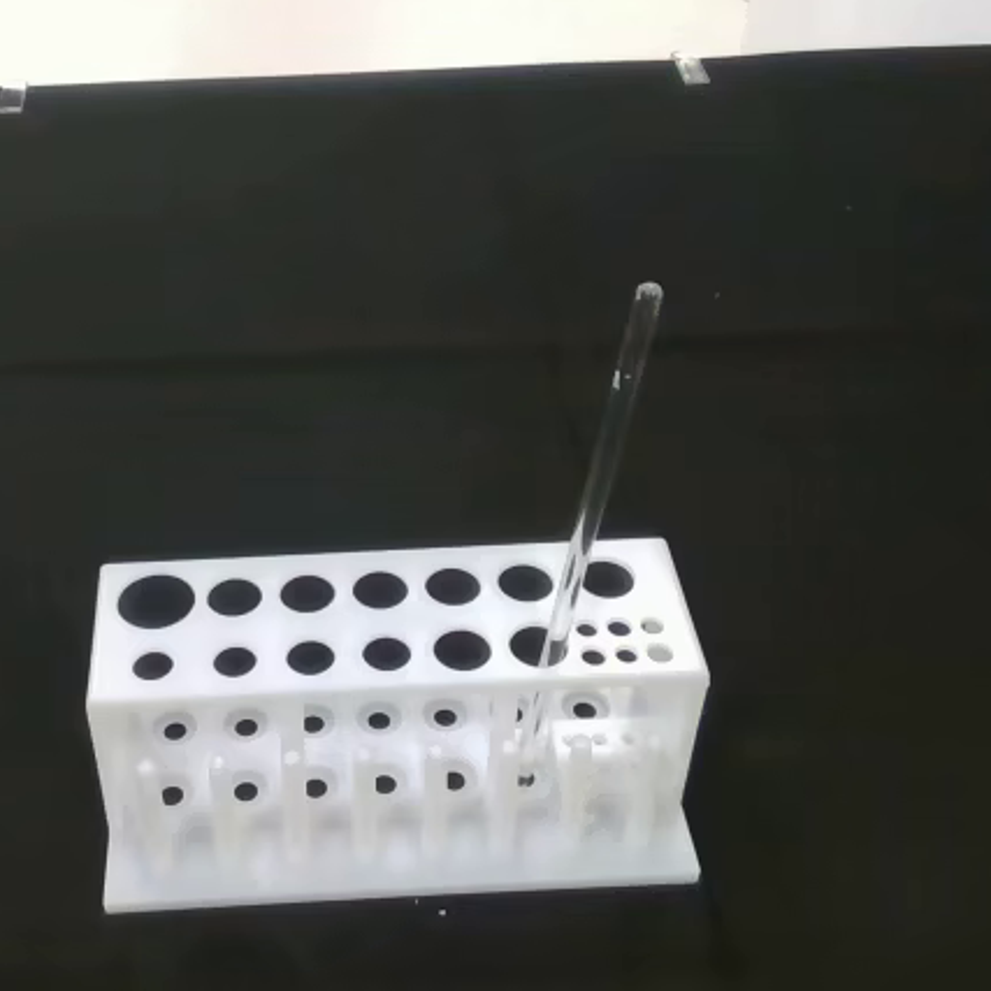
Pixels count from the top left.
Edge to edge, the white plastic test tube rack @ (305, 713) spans 0.133 m.
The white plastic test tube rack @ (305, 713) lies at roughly 0.531 m from the camera.
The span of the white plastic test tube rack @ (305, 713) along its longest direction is 0.227 m.
